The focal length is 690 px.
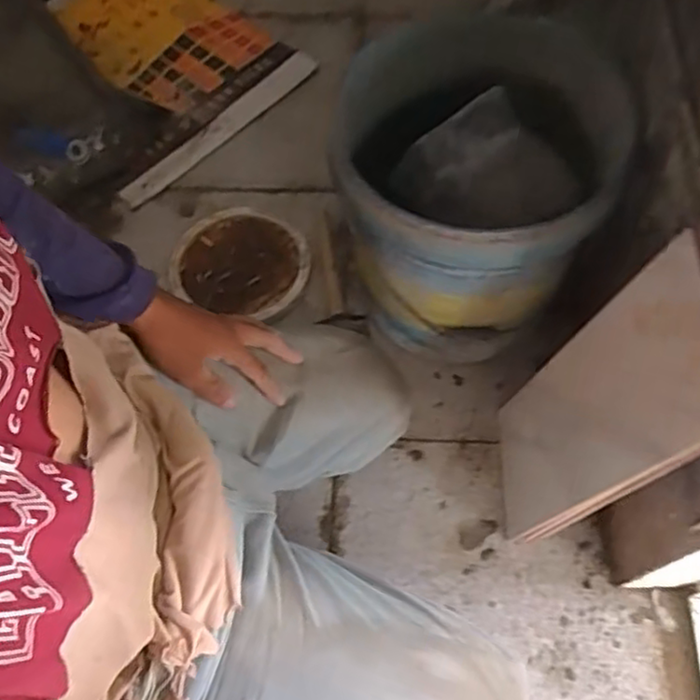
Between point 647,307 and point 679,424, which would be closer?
point 679,424

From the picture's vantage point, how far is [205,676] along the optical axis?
50.1 cm

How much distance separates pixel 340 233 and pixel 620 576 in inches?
22.80

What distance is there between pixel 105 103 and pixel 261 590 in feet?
2.740

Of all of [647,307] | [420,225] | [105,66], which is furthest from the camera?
[105,66]

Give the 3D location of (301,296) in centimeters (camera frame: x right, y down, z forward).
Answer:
(-6.8, -7.6, 97.9)

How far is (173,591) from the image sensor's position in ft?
1.634

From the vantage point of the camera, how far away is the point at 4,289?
34.3cm

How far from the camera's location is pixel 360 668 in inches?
21.60

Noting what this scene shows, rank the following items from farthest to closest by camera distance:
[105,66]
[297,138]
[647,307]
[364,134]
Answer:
[105,66] > [297,138] > [364,134] > [647,307]

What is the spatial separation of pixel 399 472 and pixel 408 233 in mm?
332

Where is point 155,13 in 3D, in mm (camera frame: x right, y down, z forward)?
(-360, -623, 1286)

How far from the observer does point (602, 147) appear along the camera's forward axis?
2.321 feet

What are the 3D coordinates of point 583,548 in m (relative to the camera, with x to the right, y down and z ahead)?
(0.274, 0.233, 0.805)

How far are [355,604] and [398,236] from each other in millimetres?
344

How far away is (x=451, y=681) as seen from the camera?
0.578 m

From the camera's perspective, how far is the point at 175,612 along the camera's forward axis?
0.489 metres

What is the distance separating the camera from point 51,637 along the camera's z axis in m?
0.340

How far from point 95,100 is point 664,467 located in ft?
3.153

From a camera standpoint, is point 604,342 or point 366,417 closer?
point 604,342

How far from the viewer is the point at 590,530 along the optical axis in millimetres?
806

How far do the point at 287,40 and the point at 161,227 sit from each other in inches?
16.75

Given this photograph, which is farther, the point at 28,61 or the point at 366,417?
the point at 28,61
